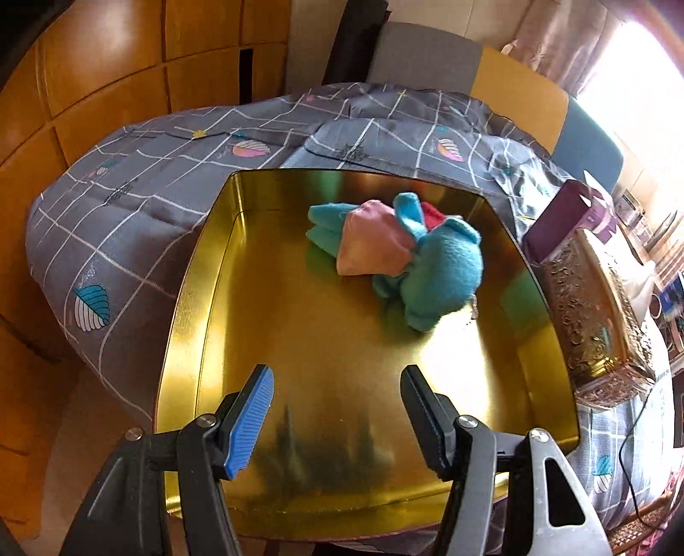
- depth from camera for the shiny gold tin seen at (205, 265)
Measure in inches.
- 7.2in
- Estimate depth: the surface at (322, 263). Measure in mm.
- 233mm
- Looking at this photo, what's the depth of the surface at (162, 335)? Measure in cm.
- 17.9cm
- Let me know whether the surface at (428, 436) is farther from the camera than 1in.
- Yes
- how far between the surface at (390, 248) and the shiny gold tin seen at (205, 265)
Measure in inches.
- 5.6in
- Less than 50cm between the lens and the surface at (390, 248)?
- Yes
